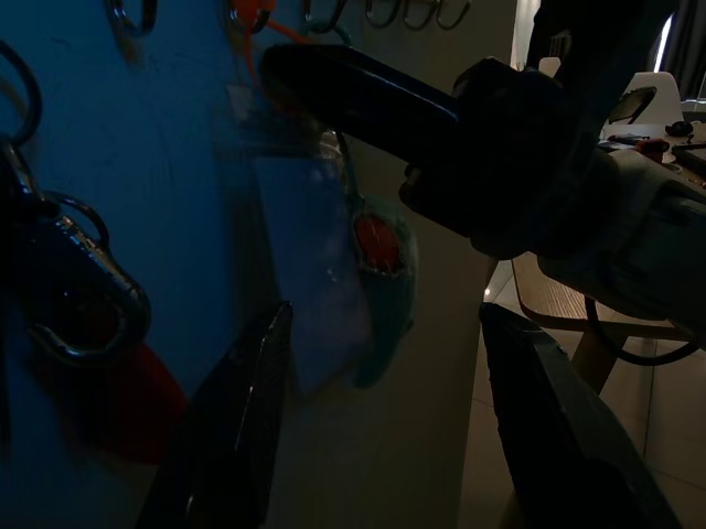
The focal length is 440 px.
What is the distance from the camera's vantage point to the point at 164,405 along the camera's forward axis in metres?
0.12

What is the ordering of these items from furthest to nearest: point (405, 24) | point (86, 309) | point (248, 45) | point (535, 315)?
point (535, 315)
point (405, 24)
point (248, 45)
point (86, 309)

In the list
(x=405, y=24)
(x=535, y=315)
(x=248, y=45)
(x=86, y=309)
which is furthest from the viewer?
(x=535, y=315)

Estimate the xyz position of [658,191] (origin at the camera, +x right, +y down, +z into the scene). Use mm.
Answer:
(111, -27, 158)

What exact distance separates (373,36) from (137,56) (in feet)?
0.40

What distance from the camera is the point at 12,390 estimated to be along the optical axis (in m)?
0.11

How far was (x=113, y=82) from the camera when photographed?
11.3 cm

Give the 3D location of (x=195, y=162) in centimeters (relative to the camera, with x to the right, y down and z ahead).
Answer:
(-5.1, -3.3, 14.3)

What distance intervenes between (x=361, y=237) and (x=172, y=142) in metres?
0.09

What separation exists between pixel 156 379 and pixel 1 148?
2.46 inches

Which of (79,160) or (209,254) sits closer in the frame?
(79,160)

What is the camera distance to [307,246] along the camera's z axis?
0.569 ft

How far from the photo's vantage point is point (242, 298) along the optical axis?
169 mm

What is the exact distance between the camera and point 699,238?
0.506 feet

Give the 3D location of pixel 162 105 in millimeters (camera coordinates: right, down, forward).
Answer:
(-56, -47, 129)

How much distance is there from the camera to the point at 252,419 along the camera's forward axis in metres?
0.07

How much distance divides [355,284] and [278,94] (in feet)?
0.27

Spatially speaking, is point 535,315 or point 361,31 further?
point 535,315

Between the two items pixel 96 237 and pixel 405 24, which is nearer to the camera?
pixel 96 237

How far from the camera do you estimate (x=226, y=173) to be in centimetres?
15.4

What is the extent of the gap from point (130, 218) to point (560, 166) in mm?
132

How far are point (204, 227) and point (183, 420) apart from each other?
0.09 m

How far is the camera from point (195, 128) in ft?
0.46
